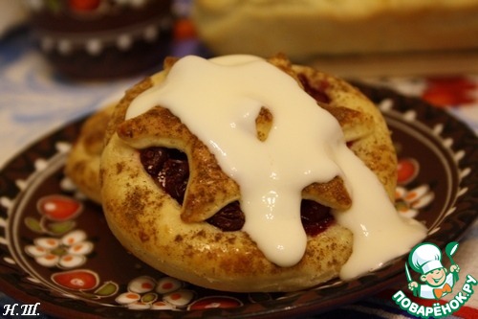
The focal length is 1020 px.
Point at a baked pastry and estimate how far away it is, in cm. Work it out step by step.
Position in the image: (218, 196)
Edges: (100, 170), (393, 176)
Size in pixels = √((393 - 100)² + (176 - 170)²) = 293 px
Real size ≈ 10.3 cm
Depth = focal length · real size / size in pixels = 1020 · 10.3 / 293 = 35.9 cm
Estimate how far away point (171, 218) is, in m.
0.352
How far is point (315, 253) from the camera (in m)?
0.345
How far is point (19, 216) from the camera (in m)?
0.416
